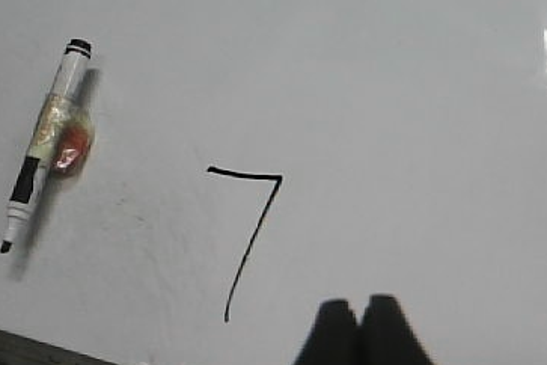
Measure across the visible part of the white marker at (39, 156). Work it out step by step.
Real size ~ 13.8 cm
Edge pixels: (2, 252), (85, 42)
Apparent size = sqrt((85 - 2)**2 + (252 - 42)**2) = 226 px
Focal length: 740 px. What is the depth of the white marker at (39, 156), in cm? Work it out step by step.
Depth = focal length * real size / apparent size = 740 * 13.8 / 226 = 45.2 cm
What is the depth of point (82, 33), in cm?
50.2
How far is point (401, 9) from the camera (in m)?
0.419
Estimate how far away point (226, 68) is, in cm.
44.9
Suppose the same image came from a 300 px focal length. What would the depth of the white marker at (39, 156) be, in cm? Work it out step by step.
Depth = focal length * real size / apparent size = 300 * 13.8 / 226 = 18.3 cm
